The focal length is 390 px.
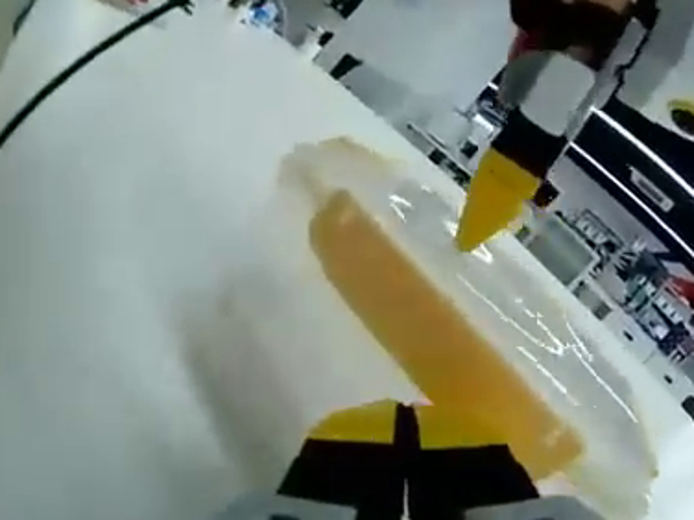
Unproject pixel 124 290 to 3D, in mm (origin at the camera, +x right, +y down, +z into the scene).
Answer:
(-92, 14, 141)

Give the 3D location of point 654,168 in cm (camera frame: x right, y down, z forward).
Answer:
(357.4, -104.6, 342.9)

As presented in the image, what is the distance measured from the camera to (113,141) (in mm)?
217

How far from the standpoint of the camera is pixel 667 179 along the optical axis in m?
3.371

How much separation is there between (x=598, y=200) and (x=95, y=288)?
490.1 centimetres

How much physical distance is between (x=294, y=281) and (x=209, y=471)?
13.5 cm

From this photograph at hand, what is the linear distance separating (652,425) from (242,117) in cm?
71.2

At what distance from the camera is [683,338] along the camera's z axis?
2.712m

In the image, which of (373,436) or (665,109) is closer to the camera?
(373,436)

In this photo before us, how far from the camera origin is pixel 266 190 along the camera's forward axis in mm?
310

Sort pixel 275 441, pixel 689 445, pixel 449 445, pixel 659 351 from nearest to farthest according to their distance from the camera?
pixel 449 445, pixel 275 441, pixel 689 445, pixel 659 351

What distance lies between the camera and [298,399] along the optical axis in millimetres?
152

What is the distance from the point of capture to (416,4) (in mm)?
2659

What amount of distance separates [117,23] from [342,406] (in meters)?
0.613

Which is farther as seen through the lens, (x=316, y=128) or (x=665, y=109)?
(x=316, y=128)

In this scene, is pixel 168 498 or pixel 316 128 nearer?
pixel 168 498

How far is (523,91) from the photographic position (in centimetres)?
14.1

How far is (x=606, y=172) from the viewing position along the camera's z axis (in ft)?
12.285

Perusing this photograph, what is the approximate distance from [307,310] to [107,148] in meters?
0.164

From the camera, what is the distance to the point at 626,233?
3.762 m

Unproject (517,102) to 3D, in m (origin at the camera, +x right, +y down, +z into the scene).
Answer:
(0.071, -0.067, 0.143)

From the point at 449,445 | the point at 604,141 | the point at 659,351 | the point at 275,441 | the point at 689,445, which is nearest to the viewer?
the point at 449,445
